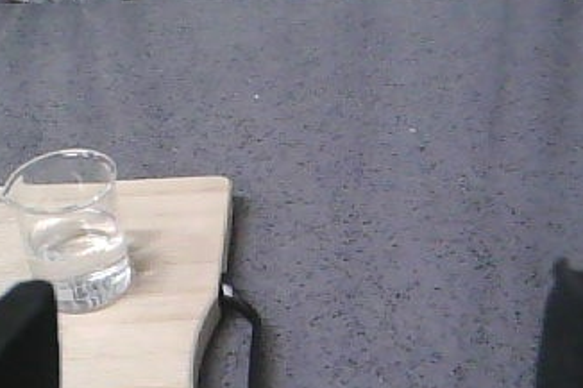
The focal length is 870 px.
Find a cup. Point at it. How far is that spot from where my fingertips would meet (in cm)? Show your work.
Where the fingertips would meet: at (317, 337), depth ≈ 11.7 cm
Cup: at (61, 194), depth ≈ 41.3 cm
Forward = object depth − fingertip depth = 41.3 − 11.7 = 29.6 cm
Right of the fingertips ≈ -11.9 cm
Down from the fingertips ≈ 1.3 cm
Straight-line distance = √(forward² + right² + down²) = √(29.6² + (-11.9)² + 1.3²) = 31.9 cm
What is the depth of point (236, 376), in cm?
39.6
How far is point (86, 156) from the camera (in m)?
0.417
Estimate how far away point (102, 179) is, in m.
0.414
